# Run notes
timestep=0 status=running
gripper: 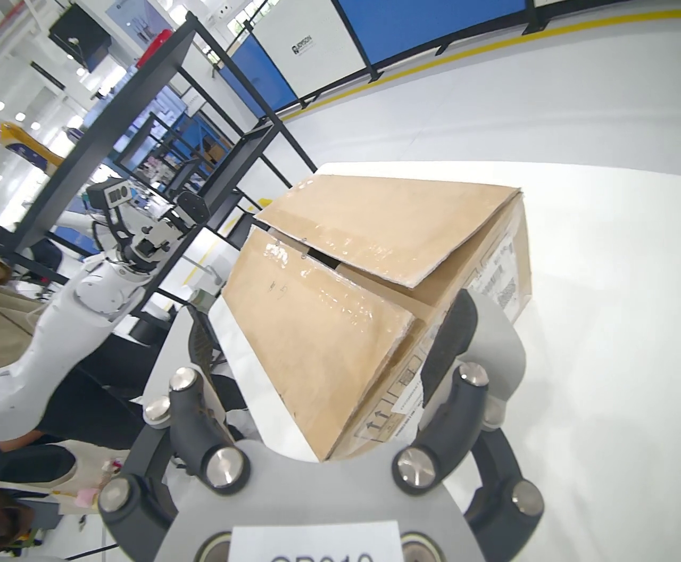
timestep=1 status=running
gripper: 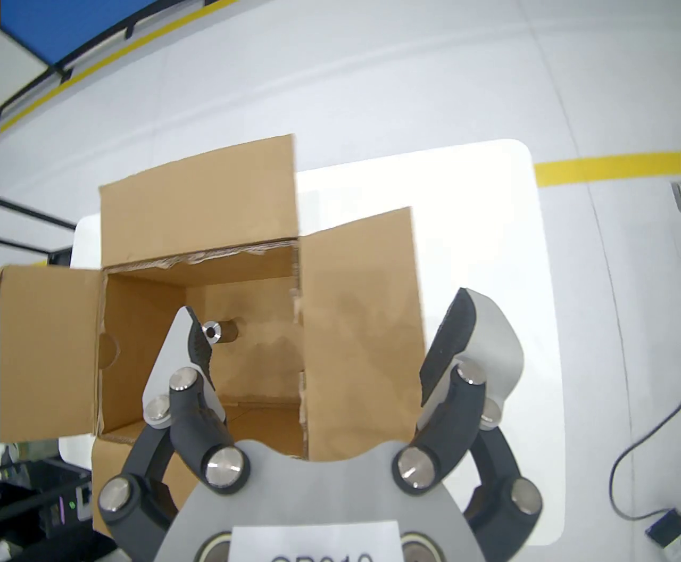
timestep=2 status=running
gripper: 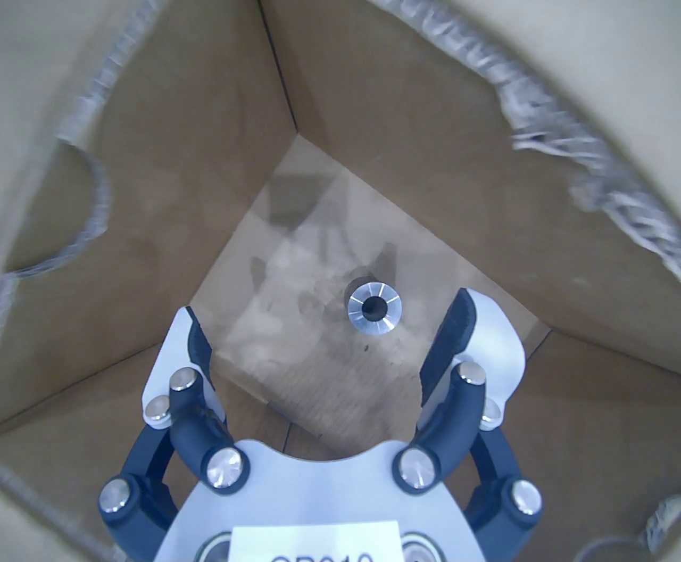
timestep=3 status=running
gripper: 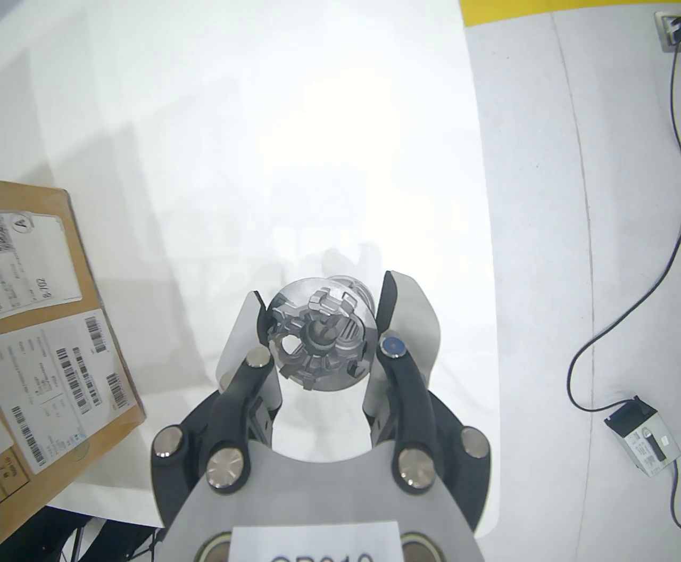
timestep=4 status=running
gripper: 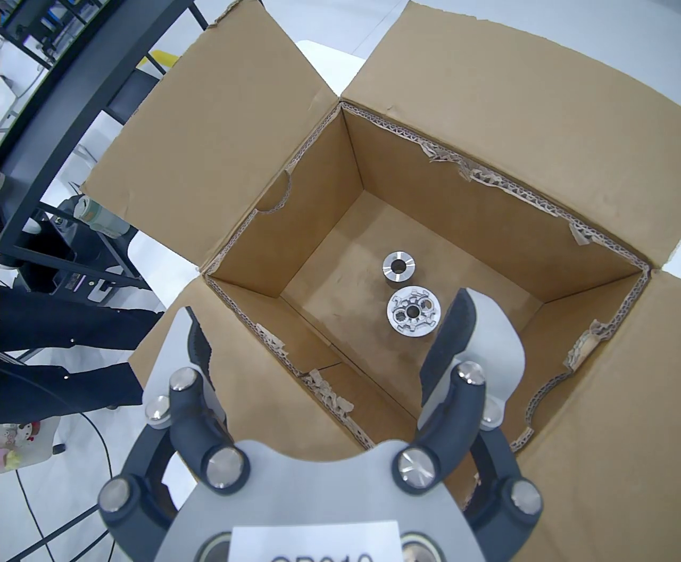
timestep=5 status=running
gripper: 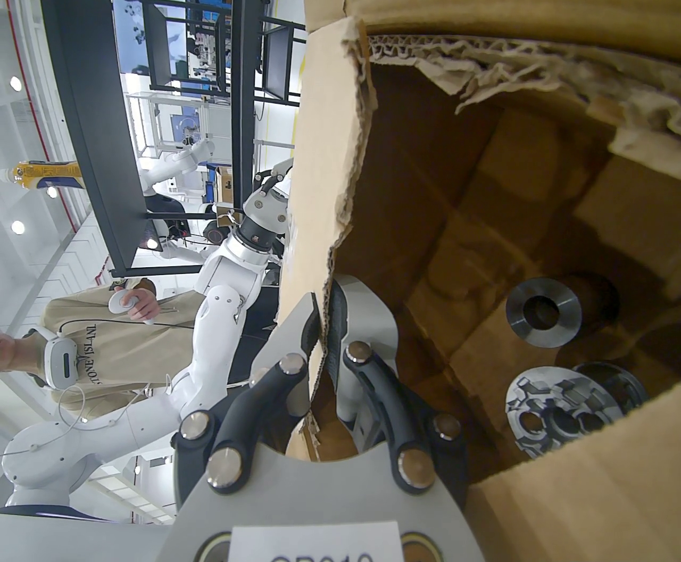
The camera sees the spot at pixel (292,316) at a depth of 104 millimetres.
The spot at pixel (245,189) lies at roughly 614 millimetres from the camera.
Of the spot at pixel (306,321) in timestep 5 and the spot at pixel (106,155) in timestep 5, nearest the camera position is the spot at pixel (306,321) in timestep 5.
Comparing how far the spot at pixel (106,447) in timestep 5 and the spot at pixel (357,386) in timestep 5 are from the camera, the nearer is the spot at pixel (357,386) in timestep 5.
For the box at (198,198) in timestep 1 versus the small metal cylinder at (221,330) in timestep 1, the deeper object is the small metal cylinder.
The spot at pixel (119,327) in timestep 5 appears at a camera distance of 730 millimetres.
